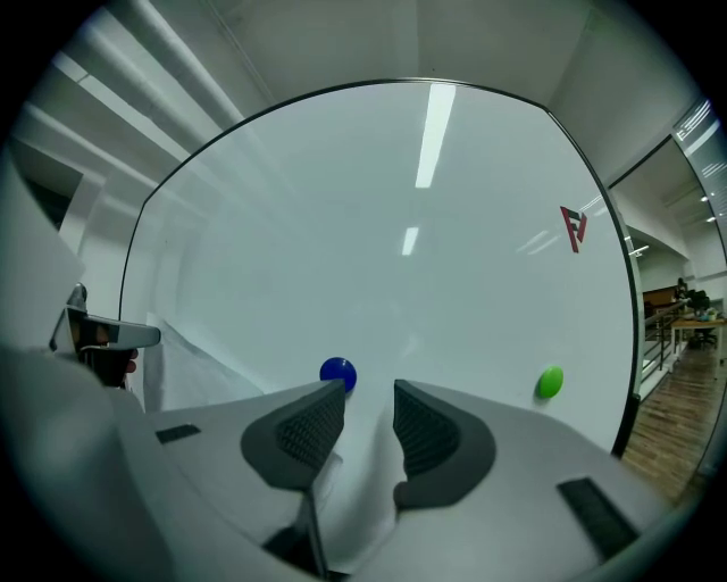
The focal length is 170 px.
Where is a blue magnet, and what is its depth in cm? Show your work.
Pixel: (337, 373)
Opposite edges: (322, 363), (356, 381)
Size in the image = sqrt((356 - 322)^2 + (381 - 363)^2) = 38 px
Actual size ≈ 2.9 cm
Depth = focal length * actual size / size in the image = 170 * 2.9 / 38 = 13.0 cm
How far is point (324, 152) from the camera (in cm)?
18.0
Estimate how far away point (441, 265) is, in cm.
13.4
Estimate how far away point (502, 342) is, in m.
0.113
